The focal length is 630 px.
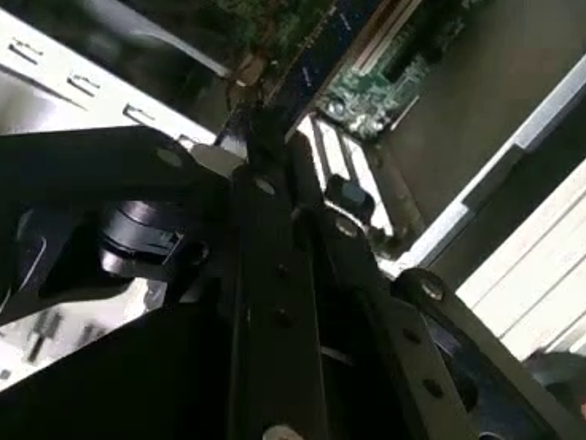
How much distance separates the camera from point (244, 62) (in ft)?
1.137

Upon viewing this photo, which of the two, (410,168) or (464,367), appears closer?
(464,367)

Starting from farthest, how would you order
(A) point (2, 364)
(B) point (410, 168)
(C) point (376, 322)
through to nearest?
1. (A) point (2, 364)
2. (B) point (410, 168)
3. (C) point (376, 322)

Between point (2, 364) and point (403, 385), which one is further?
point (2, 364)

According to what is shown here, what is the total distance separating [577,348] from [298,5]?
0.361 m

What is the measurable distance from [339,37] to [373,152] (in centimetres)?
24.0

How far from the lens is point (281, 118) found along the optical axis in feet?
0.502

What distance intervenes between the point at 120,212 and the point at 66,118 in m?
0.325

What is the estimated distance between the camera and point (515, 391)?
0.098 m

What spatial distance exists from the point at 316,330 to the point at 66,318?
431 mm

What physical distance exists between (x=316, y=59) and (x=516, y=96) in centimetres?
14.7

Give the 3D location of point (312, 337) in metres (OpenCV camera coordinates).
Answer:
(0.002, 0.015, 0.082)

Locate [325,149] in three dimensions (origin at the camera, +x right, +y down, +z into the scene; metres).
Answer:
(0.018, -0.040, 0.351)

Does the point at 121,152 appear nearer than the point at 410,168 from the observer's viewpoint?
Yes

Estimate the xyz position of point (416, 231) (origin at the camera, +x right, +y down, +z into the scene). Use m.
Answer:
(0.052, 0.005, 0.274)

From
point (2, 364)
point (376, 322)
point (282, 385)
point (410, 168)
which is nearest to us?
point (282, 385)

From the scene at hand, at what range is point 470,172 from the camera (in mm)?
264

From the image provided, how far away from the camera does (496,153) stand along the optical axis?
0.821ft

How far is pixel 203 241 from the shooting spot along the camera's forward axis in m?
0.108

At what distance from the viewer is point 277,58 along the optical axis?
36.4cm

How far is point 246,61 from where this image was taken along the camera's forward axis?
0.347 m

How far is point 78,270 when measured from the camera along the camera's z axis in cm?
9.9

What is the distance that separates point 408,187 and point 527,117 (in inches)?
3.84
